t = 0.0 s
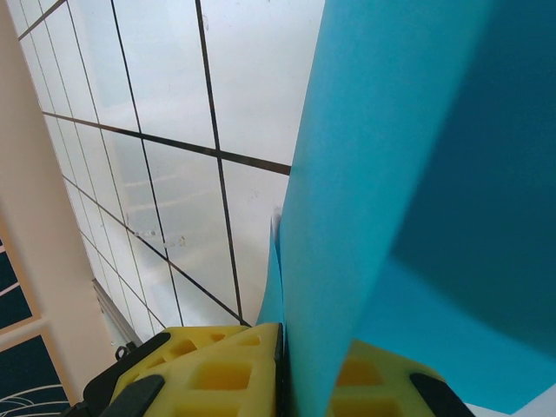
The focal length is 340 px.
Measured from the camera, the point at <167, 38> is 169 millimetres away.
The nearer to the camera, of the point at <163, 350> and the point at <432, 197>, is the point at <432, 197>.
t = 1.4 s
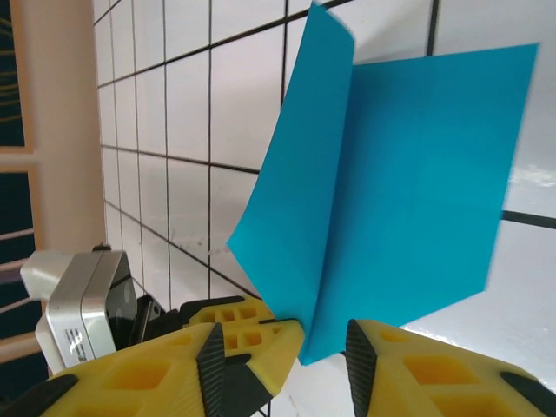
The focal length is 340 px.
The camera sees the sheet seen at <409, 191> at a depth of 164 millimetres.
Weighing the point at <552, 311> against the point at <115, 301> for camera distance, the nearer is the point at <552, 311>.
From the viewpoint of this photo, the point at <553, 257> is 124 millimetres away.
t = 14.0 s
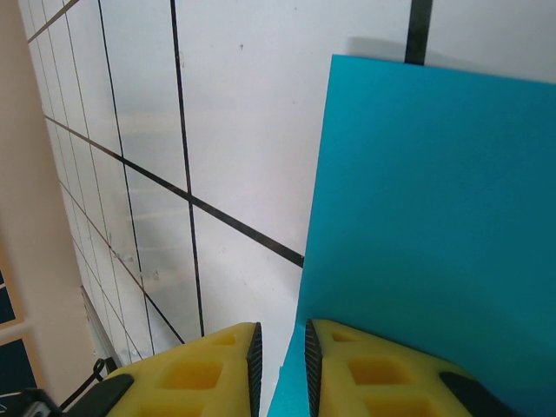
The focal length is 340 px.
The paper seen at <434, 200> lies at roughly 60 millimetres from the camera.
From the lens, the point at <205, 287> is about 160 millimetres away.
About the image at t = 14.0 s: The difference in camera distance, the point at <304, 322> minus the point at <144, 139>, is -87 millimetres.
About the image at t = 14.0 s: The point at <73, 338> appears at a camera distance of 687 millimetres.
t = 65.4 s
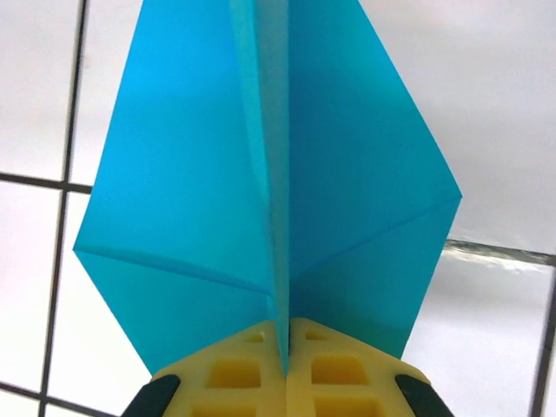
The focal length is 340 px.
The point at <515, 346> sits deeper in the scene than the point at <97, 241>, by 31 millimetres.
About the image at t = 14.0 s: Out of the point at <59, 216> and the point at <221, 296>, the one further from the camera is the point at <59, 216>.
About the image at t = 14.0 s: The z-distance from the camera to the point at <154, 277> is 227 millimetres.
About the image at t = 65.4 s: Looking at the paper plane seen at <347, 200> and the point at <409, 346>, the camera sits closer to the paper plane seen at <347, 200>.
